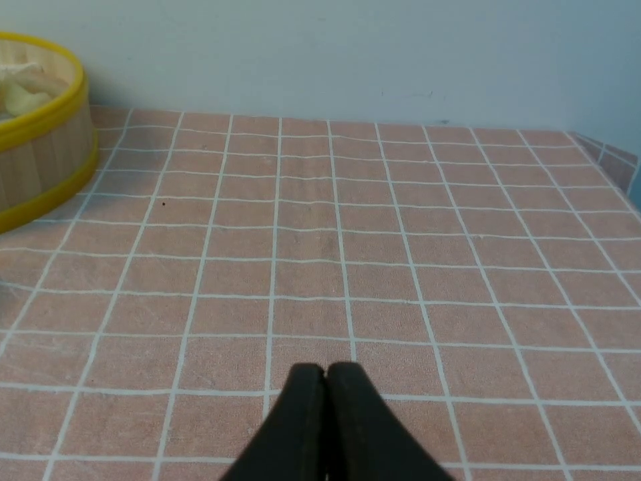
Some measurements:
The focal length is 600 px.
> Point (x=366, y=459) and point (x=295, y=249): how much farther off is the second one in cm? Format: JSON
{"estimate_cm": 34.3}
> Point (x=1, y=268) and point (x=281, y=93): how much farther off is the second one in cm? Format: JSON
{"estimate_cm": 21.5}
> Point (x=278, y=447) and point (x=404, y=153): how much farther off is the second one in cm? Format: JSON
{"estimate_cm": 47.8}
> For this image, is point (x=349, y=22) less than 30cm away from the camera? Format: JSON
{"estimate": false}
